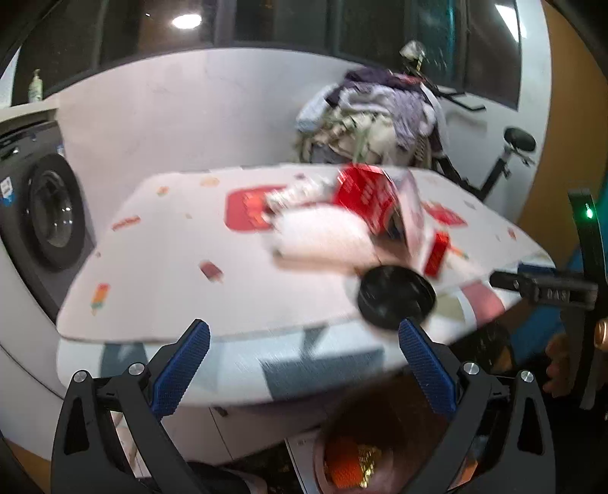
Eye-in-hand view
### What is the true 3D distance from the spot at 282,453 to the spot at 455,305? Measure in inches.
21.8 inches

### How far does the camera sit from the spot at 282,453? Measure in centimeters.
44.1 centimeters

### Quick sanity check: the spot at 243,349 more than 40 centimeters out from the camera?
no

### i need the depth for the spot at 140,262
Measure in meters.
0.274 meters

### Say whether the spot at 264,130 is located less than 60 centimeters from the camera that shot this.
no

